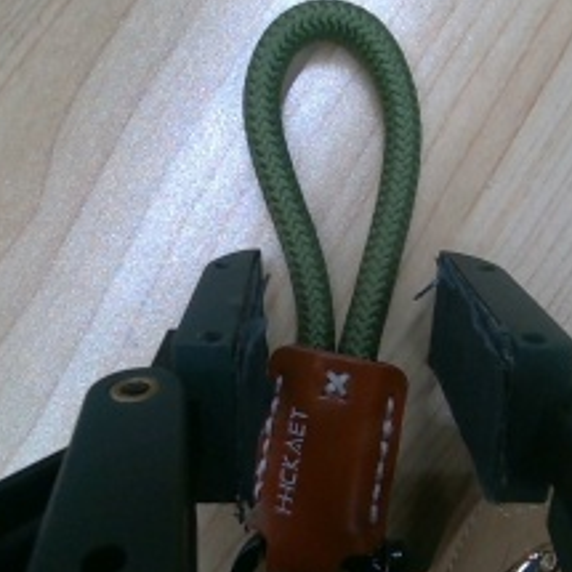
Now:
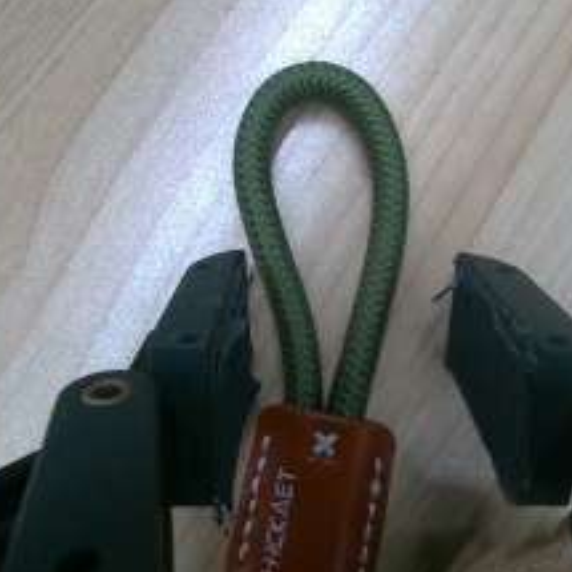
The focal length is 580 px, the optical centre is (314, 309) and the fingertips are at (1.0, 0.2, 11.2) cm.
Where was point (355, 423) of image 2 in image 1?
[367, 364]
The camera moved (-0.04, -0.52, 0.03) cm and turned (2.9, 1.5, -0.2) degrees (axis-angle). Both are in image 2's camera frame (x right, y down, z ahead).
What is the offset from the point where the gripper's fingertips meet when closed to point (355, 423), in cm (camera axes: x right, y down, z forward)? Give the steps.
In image 1: (367, 364)
Lens distortion: small
Without the rotation = (367, 364) rotated by (-2.9, -1.5, 0.2) degrees = (352, 394)
Parallax in y = 394 - 423 = -29 px
Pixels from centre = 394 - 309 = 85 px
Depth = (focal length × move down - pixels from centre × move ahead) / parallax = (580 × (-0.52) - 85 × 0.03) / (-29) = (-301.6 - 2.55) / (-29) = -304.15 / (-29) = 10.5 cm
Right of the camera = (x - centre x) × depth / focal length = (355 - 314) × 10.5 / 580 = 0.7 cm
Down from the camera = (y - centre y) × depth / focal length = (423 - 309) × 10.5 / 580 = 2.1 cm
From the fingertips = (right, down, depth) - fingertips = (0.7, 2.1, 10.5) - (1.0, 0.2, 11.2) = (-0.3, 1.9, -0.7) cm
Between the fingers? maybe
